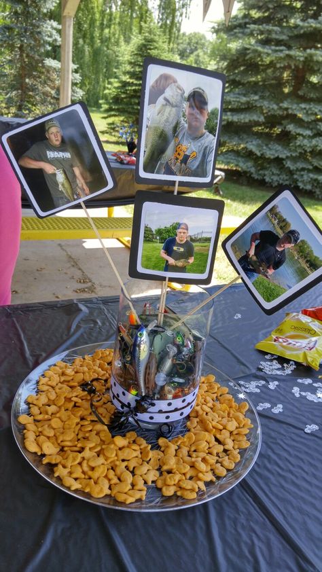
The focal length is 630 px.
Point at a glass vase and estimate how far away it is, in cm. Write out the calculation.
Location: (159, 351)
Edge pixels: (149, 423), (168, 289)
Span in the image = sqrt((168 - 149)^2 + (423 - 289)^2) = 135 px
True span ≈ 18.5 cm
Depth = focal length * true span / span in the image = 630 * 18.5 / 135 = 86.3 cm
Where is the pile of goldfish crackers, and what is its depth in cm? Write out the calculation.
Location: (128, 451)
Edge pixels: (18, 418), (240, 457)
Span in the image = sqrt((240 - 18)^2 + (457 - 418)^2) = 225 px
True span ≈ 29.9 cm
Depth = focal length * true span / span in the image = 630 * 29.9 / 225 = 83.7 cm
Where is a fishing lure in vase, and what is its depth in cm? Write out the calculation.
Location: (140, 356)
Edge pixels: (140, 395), (141, 325)
Span in the image = sqrt((141 - 140)^2 + (395 - 325)^2) = 70 px
True span ≈ 9.0 cm
Depth = focal length * true span / span in the image = 630 * 9.0 / 70 = 81.0 cm
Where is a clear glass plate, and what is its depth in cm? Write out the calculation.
Location: (150, 436)
Edge pixels: (11, 414), (250, 467)
Span in the image = sqrt((250 - 11)^2 + (467 - 414)^2) = 245 px
True span ≈ 32.0 cm
Depth = focal length * true span / span in the image = 630 * 32.0 / 245 = 82.3 cm
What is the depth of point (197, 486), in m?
0.788
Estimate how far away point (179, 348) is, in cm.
85.0
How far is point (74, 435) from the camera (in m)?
0.835
